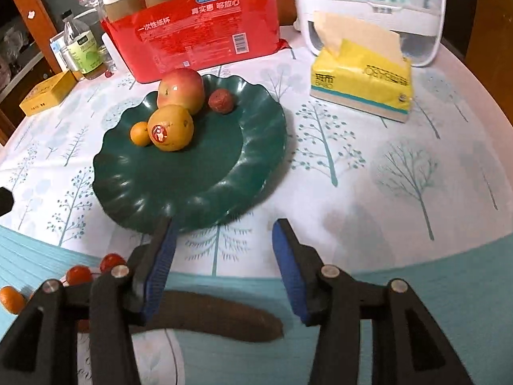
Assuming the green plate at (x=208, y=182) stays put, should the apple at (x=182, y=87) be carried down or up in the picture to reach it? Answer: Down
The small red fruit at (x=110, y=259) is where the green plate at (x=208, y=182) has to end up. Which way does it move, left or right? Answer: Left
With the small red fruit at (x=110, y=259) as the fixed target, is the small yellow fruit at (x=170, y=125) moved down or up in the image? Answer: Down
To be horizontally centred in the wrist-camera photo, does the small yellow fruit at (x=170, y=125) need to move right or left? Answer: Right
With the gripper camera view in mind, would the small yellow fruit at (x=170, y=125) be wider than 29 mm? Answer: Yes
